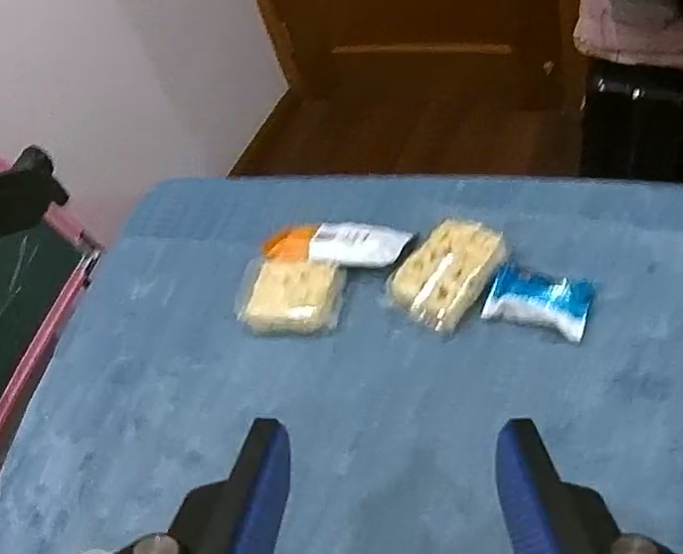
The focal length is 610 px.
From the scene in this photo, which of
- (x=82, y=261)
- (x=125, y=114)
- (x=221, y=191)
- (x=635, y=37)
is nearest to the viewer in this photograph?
(x=221, y=191)

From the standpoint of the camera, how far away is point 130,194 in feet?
4.466

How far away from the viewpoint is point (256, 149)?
5.775 feet

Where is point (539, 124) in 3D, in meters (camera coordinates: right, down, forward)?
(0.541, -0.423, 1.578)

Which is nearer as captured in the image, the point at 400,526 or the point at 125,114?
the point at 400,526

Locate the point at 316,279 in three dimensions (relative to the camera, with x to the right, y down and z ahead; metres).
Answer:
(-0.021, 0.002, 0.505)

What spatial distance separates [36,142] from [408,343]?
3.180 ft

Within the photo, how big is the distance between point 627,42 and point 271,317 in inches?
34.23

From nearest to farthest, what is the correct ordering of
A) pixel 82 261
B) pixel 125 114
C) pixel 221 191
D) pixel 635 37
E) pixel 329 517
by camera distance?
pixel 329 517 → pixel 221 191 → pixel 82 261 → pixel 635 37 → pixel 125 114

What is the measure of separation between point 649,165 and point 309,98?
114.3cm

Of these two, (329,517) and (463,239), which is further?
(463,239)

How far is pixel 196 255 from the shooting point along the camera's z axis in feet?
1.992

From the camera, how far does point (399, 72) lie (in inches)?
66.74

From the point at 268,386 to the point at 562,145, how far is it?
1281 millimetres

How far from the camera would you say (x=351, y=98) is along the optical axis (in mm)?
1850

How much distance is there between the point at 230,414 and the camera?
0.479 metres

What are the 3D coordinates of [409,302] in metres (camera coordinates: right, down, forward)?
(0.053, 0.020, 0.473)

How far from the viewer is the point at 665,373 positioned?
38.9cm

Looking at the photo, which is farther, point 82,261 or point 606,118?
point 606,118

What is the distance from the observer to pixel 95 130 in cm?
123.3

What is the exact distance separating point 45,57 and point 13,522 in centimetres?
94.3

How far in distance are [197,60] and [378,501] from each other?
136.0 cm

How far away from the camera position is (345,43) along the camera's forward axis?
1.687m
